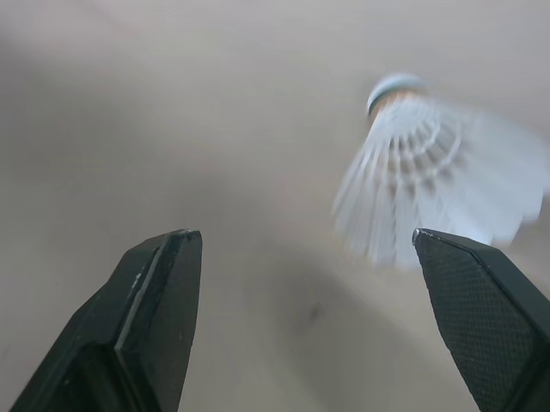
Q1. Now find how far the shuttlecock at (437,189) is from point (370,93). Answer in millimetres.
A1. 63

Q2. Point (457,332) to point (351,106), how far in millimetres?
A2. 125

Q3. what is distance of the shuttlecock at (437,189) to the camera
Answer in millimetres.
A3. 149

